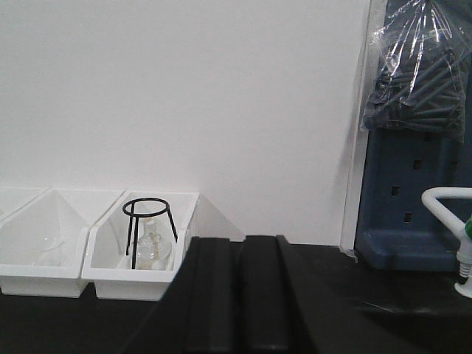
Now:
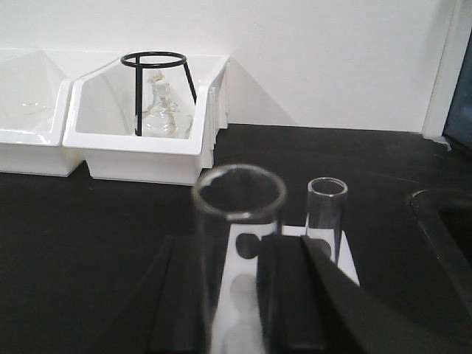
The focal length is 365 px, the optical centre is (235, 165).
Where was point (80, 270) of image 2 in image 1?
out of view
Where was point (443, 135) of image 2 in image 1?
[354, 249]
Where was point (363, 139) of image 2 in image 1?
[298, 253]
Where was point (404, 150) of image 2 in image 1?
[325, 264]
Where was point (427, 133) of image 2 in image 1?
[343, 247]
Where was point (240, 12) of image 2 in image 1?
[206, 165]
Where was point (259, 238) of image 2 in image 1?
out of view
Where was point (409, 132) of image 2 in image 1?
[331, 246]
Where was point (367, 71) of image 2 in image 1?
[297, 204]
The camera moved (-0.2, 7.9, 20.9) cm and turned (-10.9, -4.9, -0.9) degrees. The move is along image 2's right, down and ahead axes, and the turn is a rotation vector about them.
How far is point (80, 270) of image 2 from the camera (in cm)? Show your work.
In image 1: out of view, so can't triangulate
Estimated depth: about 30.9 cm
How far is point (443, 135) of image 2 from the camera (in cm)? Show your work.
In image 1: (354, 249)
Lens distortion: small
With the camera's turn undone = (354, 249) rotated by (10.9, 4.9, 0.9) degrees = (385, 182)
Shift in x = 385 - 443 = -58 px
Pixels from centre = 385 - 235 = 150 px
Depth = (focal length * move right - pixels from centre * move ahead) / shift = (365 * (-0.2) - 150 * 20.9) / (-58) = (-73 - 3135) / (-58) = -3208 / (-58) = 55.3 cm
